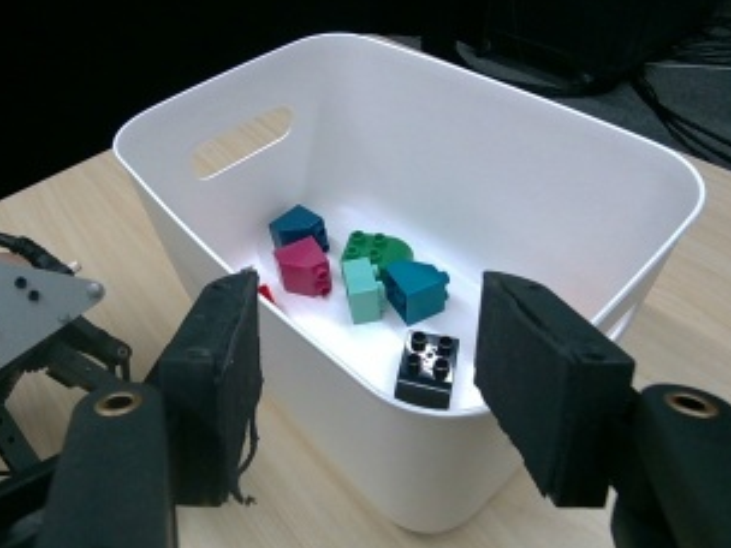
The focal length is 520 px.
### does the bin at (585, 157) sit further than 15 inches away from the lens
No

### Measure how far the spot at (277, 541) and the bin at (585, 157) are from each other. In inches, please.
10.0 inches

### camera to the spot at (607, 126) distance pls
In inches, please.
10.1 inches

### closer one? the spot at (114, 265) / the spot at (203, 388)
The spot at (203, 388)

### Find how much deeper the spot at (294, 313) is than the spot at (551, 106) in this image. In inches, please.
3.8 inches

